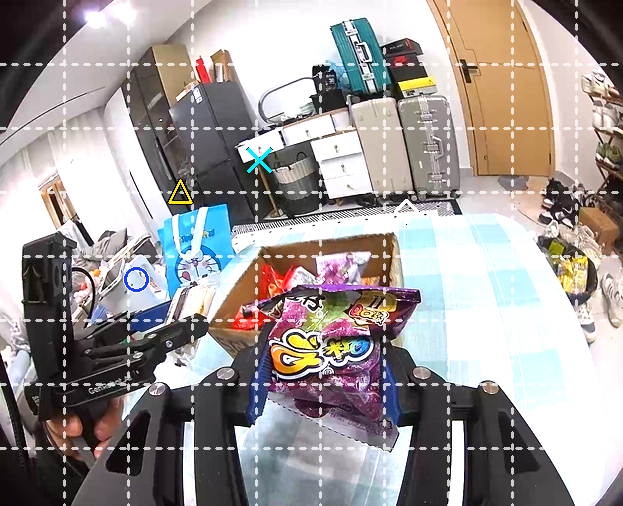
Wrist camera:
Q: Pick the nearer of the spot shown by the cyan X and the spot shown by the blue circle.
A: the spot shown by the blue circle
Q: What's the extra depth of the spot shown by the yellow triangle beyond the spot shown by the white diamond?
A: around 0.83 meters
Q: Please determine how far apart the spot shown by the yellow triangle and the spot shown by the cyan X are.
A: around 1.21 meters
